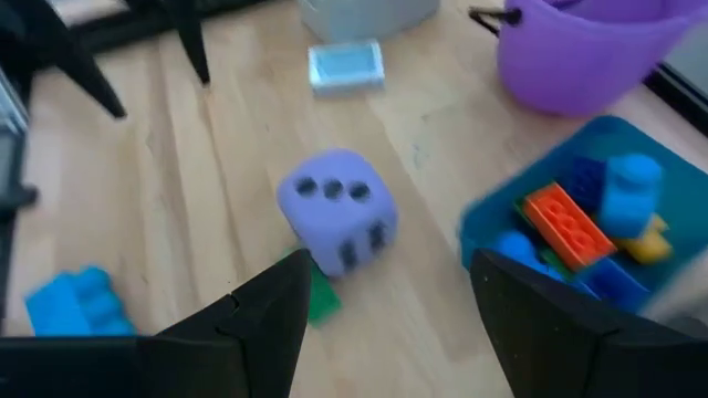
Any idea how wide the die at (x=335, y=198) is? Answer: around 7.9 cm
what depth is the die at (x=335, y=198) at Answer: around 28.0 cm
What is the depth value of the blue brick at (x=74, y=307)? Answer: around 30.1 cm
